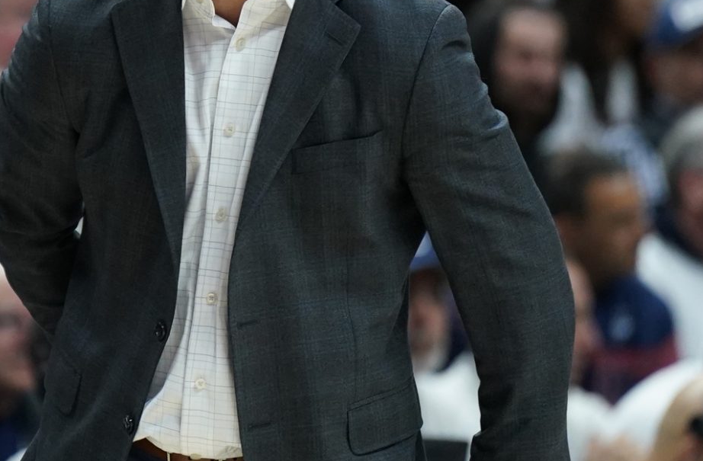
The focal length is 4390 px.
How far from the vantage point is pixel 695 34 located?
48.6 feet

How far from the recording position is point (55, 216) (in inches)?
213

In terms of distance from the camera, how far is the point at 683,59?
14893mm

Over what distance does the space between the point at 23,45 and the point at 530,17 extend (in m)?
8.53

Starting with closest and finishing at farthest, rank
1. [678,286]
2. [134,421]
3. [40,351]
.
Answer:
[134,421]
[40,351]
[678,286]

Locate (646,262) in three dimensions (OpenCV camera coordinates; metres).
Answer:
(0.90, 0.10, 13.40)

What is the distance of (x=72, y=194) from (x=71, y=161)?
7cm

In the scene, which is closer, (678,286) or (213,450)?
(213,450)

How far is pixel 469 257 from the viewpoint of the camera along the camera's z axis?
5157 mm

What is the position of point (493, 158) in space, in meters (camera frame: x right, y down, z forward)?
(0.17, -0.09, 5.19)

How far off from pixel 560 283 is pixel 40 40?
2.28ft

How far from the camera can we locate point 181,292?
203 inches

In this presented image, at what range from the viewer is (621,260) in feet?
41.7

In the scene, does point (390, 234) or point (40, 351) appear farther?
point (40, 351)

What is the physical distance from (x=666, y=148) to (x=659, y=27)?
1.21 metres

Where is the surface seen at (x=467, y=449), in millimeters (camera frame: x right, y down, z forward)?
(233, 444, 8874)

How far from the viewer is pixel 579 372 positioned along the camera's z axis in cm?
1208

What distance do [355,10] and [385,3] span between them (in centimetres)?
5

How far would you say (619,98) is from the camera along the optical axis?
15.1 m

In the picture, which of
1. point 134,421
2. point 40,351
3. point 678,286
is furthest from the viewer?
point 678,286

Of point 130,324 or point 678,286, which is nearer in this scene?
point 130,324

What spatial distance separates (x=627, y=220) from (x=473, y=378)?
5.50 feet

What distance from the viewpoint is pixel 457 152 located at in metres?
5.15
